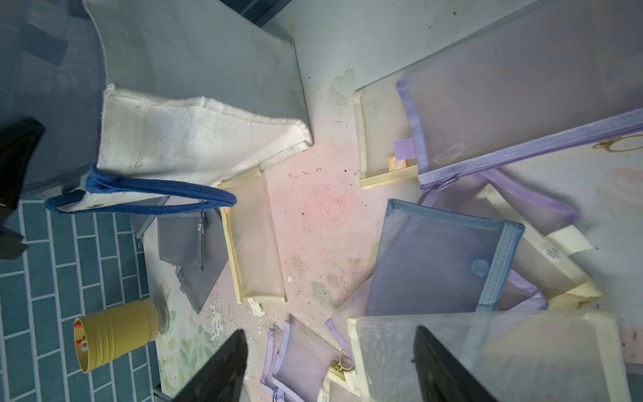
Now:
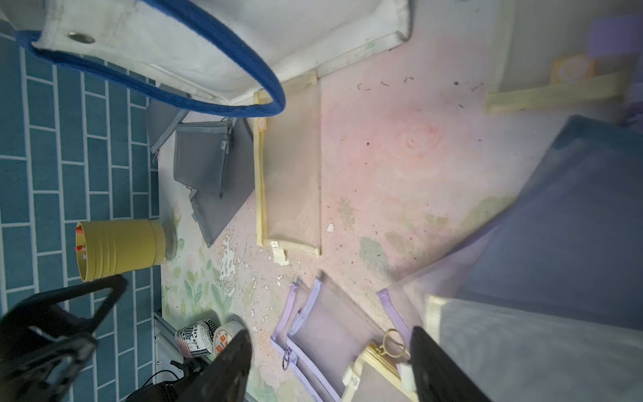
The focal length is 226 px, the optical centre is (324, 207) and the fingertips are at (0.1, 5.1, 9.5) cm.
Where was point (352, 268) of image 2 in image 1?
[310, 307]
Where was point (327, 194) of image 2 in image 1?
[283, 253]
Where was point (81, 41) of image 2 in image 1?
[94, 206]
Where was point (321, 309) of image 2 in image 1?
[294, 345]
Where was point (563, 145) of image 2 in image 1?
[390, 214]
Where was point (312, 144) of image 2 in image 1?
[265, 218]
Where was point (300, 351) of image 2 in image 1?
[284, 386]
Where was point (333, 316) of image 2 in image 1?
[303, 349]
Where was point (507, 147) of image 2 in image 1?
[380, 208]
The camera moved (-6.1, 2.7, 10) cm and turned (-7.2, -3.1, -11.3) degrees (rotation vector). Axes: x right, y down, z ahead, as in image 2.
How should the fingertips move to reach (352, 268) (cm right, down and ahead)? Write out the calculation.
Same point in image 1: (310, 307)
Lens distortion: small
Corrected for the turn = (310, 307) rotated by (7.2, 3.1, 11.3) degrees = (307, 271)
Shift in x = 307 - 352 = -45 px
Pixels from centre = 307 - 324 = -17 px
Depth = (focal length * move right - pixels from centre * move ahead) / shift = (226 * (-6.1) - (-17) * 10) / (-45) = (-1378.6 - (-170)) / (-45) = -1208.6 / (-45) = 26.9 cm
Right of the camera ≈ 3.4 cm
Down from the camera ≈ 6.7 cm
Offset = (right, down, depth) - fingertips = (3.4, 6.7, 26.9) - (0.1, 5.1, 9.5) = (3.3, 1.6, 17.4) cm
Between the fingers? no
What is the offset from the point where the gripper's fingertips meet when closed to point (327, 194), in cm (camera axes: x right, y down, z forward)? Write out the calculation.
Same point in image 1: (283, 253)
Lens distortion: small
Corrected for the turn = (283, 253) rotated by (7.2, 3.1, 11.3) degrees = (291, 216)
Shift in x = 291 - 327 = -36 px
Pixels from centre = 291 - 324 = -33 px
Depth = (focal length * move right - pixels from centre * move ahead) / shift = (226 * (-6.1) - (-33) * 10) / (-36) = (-1378.6 - (-330)) / (-36) = -1048.6 / (-36) = 29.1 cm
Right of the camera = (x - centre x) * depth / focal length = (327 - 324) * 29.1 / 226 = 0.4 cm
Down from the camera = (y - centre y) * depth / focal length = (194 - 207) * 29.1 / 226 = -1.7 cm
Offset = (right, down, depth) - fingertips = (0.4, -1.7, 29.1) - (0.1, 5.1, 9.5) = (0.3, -6.8, 19.6) cm
Between the fingers? no
